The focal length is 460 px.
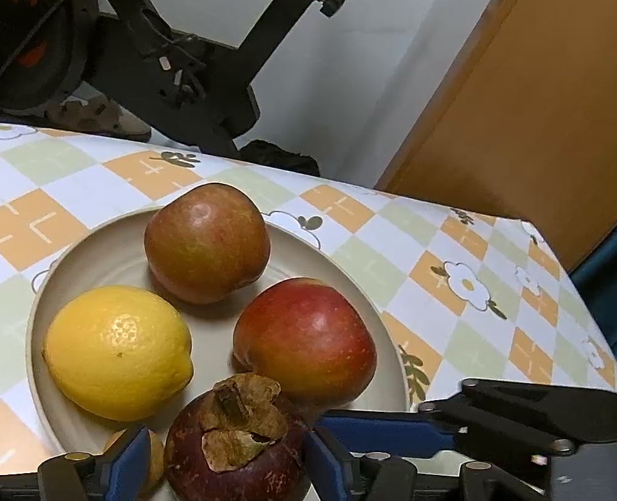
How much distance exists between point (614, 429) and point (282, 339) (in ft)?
0.469

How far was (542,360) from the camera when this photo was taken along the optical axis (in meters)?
0.376

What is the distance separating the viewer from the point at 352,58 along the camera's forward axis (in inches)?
42.56

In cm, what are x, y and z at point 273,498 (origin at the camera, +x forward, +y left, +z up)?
(13.0, 0.9, -7.7)

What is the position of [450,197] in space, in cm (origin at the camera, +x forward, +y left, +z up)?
(60.5, -19.2, 7.5)

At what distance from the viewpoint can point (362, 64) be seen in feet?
3.571

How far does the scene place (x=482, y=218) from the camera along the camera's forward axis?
21.12 inches

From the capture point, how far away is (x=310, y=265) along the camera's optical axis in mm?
286

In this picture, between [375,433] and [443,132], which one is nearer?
[375,433]

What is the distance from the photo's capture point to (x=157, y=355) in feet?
0.521

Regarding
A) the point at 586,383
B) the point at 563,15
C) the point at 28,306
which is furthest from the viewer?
the point at 563,15

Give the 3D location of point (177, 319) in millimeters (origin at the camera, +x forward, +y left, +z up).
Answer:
(175, 51, -27)

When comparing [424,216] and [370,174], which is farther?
[370,174]

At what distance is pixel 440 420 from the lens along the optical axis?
0.173m

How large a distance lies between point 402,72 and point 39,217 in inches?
39.43

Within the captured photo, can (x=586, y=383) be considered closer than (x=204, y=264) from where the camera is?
No

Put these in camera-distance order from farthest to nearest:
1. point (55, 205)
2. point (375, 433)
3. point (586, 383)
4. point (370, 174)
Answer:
1. point (370, 174)
2. point (586, 383)
3. point (55, 205)
4. point (375, 433)

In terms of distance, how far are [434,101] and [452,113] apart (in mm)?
36

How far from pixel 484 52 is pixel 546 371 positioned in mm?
353

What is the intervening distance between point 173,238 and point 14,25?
952 mm

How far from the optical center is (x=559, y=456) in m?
0.128

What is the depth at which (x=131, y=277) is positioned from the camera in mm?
231

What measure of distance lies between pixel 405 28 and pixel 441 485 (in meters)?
1.113
